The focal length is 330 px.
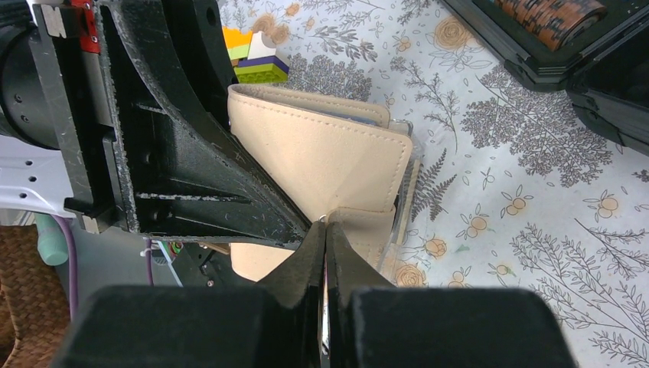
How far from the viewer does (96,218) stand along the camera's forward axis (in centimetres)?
13.9

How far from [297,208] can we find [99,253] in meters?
0.59

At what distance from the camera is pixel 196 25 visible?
0.477 ft

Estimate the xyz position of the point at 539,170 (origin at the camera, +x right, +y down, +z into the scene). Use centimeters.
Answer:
(18.1, -1.5, 28.1)

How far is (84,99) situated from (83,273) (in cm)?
62.6

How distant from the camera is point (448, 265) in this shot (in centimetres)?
30.3

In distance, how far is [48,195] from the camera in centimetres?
33.5

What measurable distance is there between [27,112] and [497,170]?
0.32 meters

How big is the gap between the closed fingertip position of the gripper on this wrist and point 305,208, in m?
0.01

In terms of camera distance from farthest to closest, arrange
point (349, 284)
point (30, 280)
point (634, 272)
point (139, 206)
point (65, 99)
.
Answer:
point (30, 280) > point (634, 272) > point (139, 206) > point (65, 99) > point (349, 284)

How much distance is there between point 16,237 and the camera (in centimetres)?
62.0

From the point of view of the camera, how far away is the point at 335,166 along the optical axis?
0.461 ft

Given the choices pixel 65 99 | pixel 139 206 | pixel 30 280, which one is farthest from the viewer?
pixel 30 280

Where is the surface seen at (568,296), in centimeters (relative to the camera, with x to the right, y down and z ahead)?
(18.8, 8.5, 25.6)

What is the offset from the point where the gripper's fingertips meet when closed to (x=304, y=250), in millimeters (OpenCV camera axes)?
(-6, 2, -43)

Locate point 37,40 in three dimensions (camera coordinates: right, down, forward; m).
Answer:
(-0.098, -0.050, 0.111)

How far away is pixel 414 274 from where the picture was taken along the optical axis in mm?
316

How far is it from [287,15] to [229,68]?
35.4 cm

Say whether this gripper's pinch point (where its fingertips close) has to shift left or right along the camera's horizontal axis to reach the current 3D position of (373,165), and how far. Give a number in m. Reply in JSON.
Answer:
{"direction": "right", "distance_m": 0.020}

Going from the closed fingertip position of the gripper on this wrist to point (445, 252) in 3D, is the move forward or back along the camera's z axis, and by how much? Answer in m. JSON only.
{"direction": "forward", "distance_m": 0.157}

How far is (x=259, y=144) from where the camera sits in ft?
0.47

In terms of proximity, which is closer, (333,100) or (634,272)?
(333,100)

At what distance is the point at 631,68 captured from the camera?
8.69 inches

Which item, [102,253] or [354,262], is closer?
[354,262]

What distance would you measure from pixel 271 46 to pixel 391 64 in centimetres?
16.6

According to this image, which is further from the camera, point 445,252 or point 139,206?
point 445,252

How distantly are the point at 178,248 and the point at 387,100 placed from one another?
36.2 centimetres
